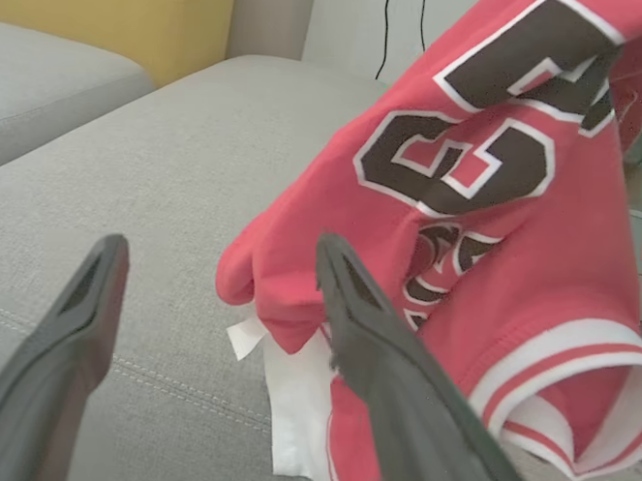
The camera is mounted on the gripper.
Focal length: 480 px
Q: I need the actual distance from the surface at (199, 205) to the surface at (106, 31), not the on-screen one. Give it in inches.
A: 33.2 in
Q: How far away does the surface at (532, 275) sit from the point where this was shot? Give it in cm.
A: 17.9 cm
